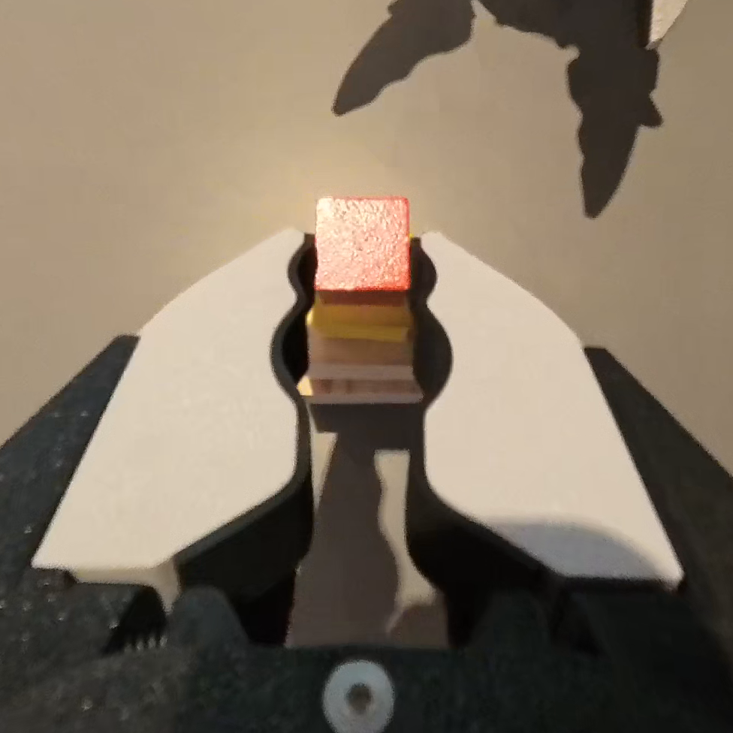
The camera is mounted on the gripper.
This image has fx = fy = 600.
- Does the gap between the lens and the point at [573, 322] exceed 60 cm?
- no
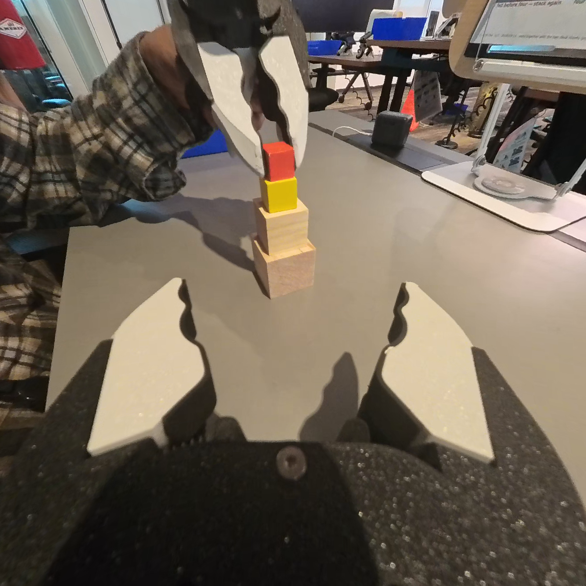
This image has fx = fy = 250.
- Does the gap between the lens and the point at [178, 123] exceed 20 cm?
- yes
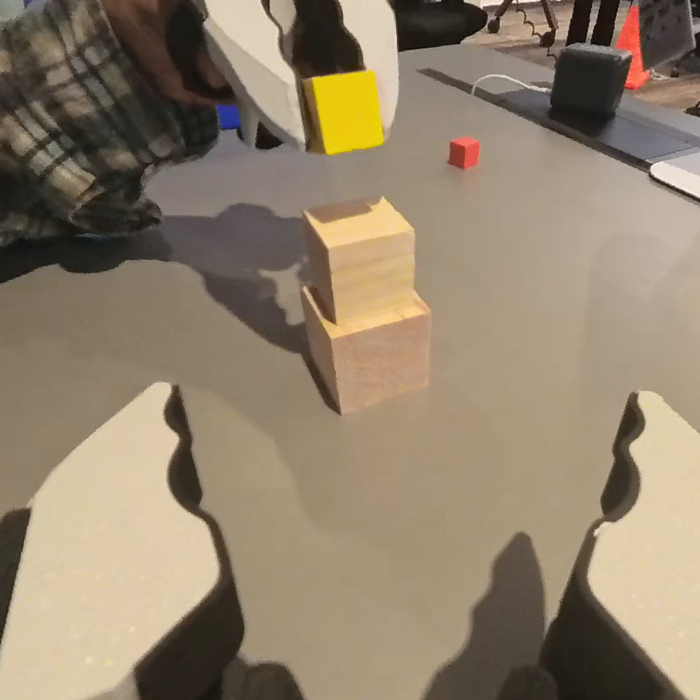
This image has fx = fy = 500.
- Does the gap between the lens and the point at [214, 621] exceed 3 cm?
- yes
